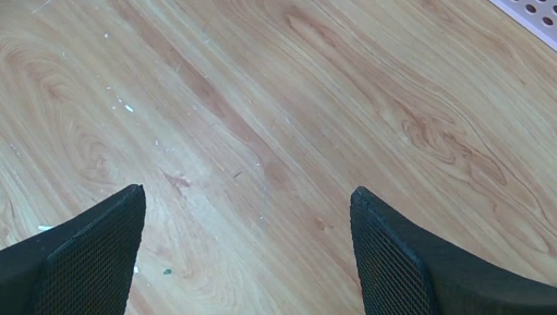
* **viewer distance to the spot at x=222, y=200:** 353 mm
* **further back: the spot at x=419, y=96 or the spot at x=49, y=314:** The spot at x=419, y=96
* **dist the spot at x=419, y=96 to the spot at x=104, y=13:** 270 mm
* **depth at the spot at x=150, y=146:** 366 mm
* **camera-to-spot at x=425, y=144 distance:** 346 mm
